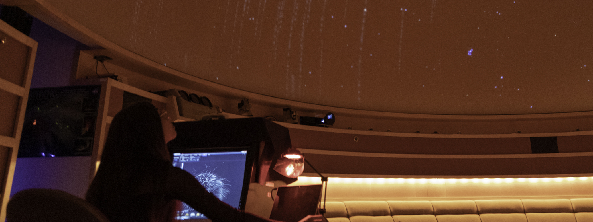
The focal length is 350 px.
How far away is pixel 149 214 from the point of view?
94cm

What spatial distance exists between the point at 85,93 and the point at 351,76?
2.83 metres

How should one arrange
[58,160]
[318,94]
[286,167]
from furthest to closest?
[318,94]
[58,160]
[286,167]

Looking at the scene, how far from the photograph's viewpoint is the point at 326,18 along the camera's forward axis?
391cm

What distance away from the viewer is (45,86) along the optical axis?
237 cm

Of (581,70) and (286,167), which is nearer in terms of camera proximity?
(286,167)

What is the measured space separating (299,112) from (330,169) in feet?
2.46

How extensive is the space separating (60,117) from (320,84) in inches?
103

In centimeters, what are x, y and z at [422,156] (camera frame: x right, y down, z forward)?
(155, 57, 434)

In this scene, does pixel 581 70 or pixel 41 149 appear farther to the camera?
pixel 581 70

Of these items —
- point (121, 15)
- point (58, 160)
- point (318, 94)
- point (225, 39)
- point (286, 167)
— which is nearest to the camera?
point (286, 167)

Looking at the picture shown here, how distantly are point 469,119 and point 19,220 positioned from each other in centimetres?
490

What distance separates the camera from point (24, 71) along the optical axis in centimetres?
191

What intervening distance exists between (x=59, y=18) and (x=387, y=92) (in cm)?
346

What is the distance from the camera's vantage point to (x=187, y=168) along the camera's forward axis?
127 cm

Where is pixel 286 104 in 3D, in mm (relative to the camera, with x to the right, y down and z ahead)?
(-106, -71, 3896)

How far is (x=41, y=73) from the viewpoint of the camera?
240 centimetres

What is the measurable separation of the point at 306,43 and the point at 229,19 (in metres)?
0.90

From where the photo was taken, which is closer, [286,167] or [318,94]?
[286,167]

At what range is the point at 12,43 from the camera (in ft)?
5.95

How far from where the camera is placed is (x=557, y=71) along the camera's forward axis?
14.5 feet

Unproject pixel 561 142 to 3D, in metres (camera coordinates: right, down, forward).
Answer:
(3.40, 0.40, 4.52)

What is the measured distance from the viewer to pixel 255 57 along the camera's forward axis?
3709 millimetres
